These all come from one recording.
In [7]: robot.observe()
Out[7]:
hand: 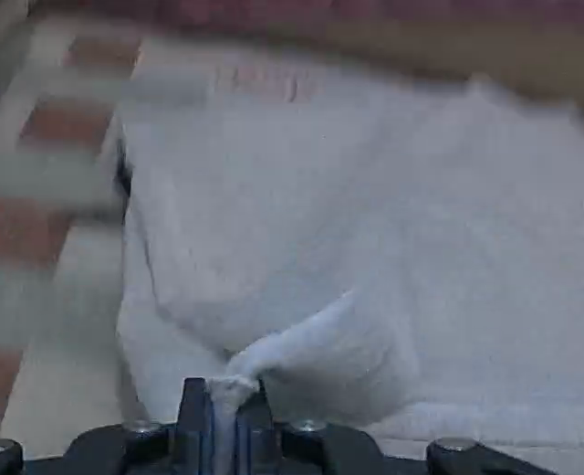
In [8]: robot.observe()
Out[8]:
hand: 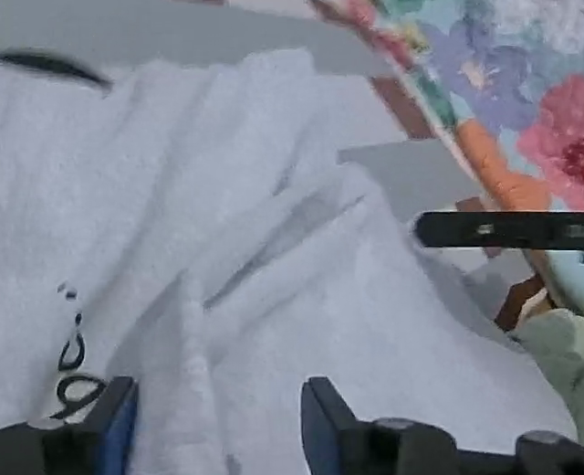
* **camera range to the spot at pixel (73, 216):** 25 cm
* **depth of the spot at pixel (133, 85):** 32 cm
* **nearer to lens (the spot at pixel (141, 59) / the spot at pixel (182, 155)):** the spot at pixel (182, 155)
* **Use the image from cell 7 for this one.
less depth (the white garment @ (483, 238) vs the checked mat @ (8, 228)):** the checked mat
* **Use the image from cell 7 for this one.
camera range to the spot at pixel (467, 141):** 61 cm
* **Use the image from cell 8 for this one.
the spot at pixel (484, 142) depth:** 62 cm
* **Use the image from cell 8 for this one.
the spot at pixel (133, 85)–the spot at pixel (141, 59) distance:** 5 cm
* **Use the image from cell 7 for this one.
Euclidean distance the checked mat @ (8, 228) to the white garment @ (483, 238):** 34 cm
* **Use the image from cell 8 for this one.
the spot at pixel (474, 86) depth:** 67 cm
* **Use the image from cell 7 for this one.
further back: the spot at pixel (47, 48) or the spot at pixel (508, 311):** the spot at pixel (47, 48)
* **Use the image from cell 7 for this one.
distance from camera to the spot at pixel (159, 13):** 68 cm
